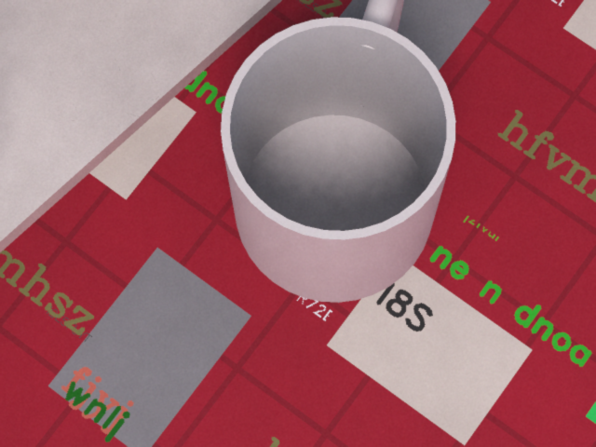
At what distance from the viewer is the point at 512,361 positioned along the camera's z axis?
1.903ft

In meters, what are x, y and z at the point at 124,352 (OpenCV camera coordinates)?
(-0.067, 0.050, 0.582)

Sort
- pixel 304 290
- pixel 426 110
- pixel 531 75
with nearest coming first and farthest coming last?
pixel 426 110
pixel 304 290
pixel 531 75

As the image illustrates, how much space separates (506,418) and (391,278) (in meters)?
0.069

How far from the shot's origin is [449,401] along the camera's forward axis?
0.576 metres

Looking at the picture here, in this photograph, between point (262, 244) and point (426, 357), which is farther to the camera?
point (426, 357)

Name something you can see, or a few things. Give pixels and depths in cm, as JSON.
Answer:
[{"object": "mug", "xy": [337, 154], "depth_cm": 59.9}]

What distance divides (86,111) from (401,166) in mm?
127

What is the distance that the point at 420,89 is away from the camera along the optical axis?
532 millimetres

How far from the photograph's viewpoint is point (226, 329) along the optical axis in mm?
584

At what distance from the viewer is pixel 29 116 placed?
598mm

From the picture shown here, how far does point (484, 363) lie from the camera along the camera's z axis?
0.580 meters

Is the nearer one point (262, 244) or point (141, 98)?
point (262, 244)

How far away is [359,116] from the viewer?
60.1 centimetres

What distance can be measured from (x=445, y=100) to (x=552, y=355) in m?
0.127

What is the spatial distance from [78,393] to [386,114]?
0.524 feet

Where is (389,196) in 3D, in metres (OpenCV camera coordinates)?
(0.036, -0.011, 0.594)

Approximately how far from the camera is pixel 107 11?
0.609 m
